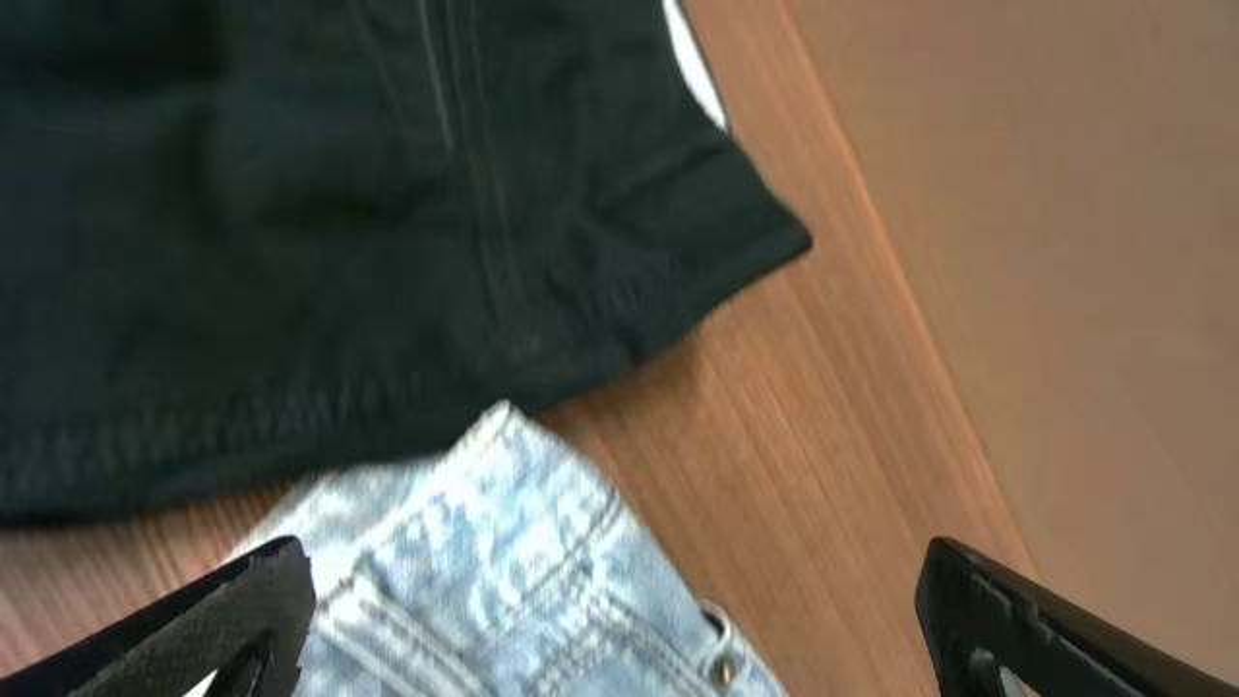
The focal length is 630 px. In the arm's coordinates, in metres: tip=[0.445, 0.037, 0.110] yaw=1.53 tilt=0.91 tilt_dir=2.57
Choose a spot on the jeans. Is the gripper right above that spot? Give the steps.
Jeans: pixel (500, 587)
Going straight down, the gripper lands at: (436, 556)
Error right in the picture ≈ 0.017 m
Error up in the picture ≈ -0.007 m
Picture right, in the arm's axes = (cos(yaw), sin(yaw)) = (cos(1.53), sin(1.53)) = (0.041, 0.999)
Picture up, in the arm's axes = (-sin(yaw), cos(yaw)) = (-0.999, 0.041)
Move = error right * picture right + error up * picture up = 0.017 * (0.041, 0.999) + (-0.007) * (-0.999, 0.041) = (0.008, 0.017) m
Target = tip + move = (0.445, 0.037) + (0.008, 0.017) = (0.453, 0.054) m
Length of the move = sqrt(0.008^2 + 0.017^2) = 0.019 m
Lined up (within 0.02 m)? 0.019 < 0.02, so yes
